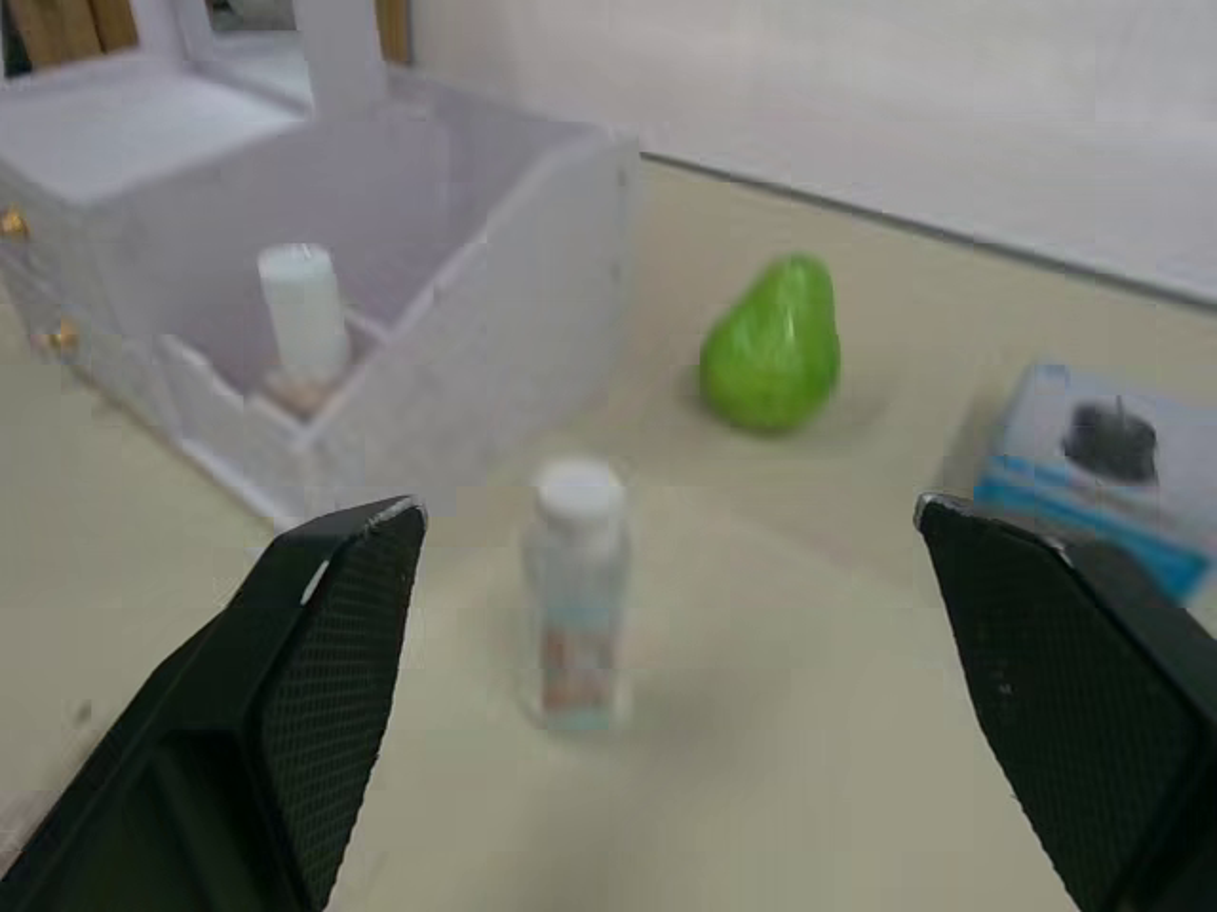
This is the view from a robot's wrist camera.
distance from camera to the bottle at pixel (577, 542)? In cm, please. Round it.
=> 20 cm
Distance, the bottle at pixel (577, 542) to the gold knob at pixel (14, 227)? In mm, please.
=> 300 mm
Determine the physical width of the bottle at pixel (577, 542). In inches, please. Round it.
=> 1 in
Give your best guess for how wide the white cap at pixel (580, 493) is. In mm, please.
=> 23 mm
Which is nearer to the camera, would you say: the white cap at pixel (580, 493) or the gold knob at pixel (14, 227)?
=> the white cap
